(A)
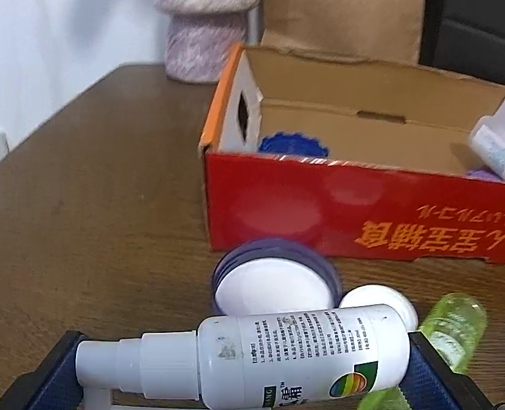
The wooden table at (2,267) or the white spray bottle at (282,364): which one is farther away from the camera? wooden table
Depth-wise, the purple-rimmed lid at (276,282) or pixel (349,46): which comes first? purple-rimmed lid at (276,282)
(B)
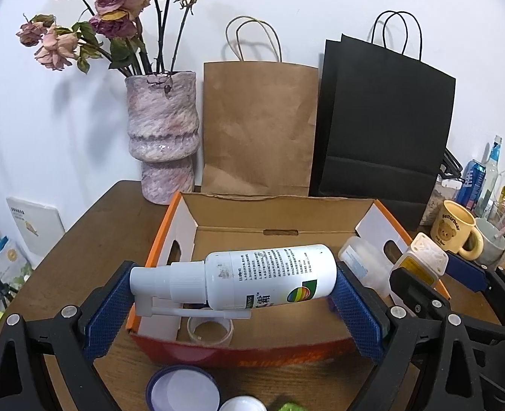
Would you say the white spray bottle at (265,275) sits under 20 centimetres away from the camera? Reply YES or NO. YES
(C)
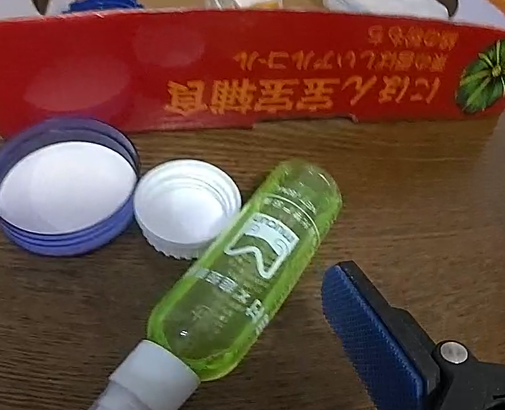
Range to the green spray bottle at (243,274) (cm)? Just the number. 12.4
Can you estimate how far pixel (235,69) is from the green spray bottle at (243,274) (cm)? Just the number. 9.4
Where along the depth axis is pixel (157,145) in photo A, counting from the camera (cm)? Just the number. 32.2
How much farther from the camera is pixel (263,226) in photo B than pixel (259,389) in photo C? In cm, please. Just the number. 23.4
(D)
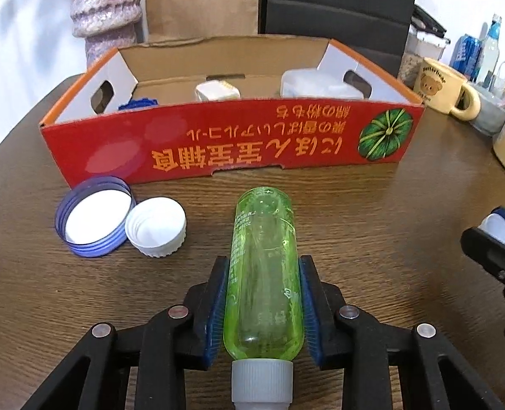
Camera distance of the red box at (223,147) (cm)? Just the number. 18.7
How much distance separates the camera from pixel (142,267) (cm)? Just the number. 15.3
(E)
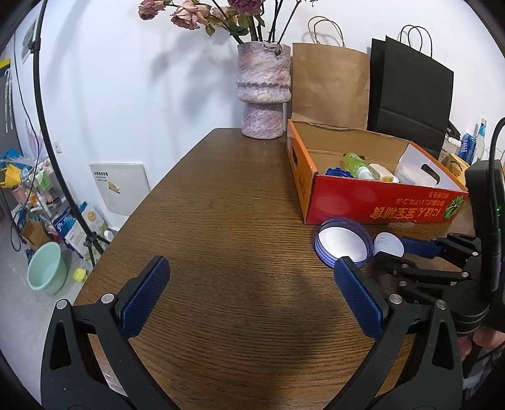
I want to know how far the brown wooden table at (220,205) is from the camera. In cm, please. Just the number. 25.4
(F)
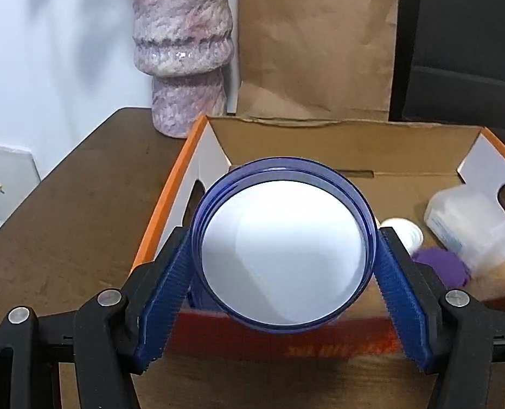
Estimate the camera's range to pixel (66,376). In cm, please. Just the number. 19.0
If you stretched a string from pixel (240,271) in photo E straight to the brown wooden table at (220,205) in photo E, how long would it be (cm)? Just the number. 10.4
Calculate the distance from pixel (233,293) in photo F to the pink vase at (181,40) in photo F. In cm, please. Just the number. 31.2
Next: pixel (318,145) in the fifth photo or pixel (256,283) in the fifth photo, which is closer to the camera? pixel (256,283) in the fifth photo
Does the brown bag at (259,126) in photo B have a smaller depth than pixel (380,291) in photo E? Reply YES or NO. NO
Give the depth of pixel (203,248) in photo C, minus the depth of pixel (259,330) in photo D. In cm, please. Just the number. 6.7
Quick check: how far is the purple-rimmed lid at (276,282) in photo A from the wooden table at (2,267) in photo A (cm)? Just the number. 17.3
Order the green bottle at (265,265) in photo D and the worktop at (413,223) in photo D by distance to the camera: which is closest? green bottle
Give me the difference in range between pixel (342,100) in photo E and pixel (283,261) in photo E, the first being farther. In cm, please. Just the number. 20.8
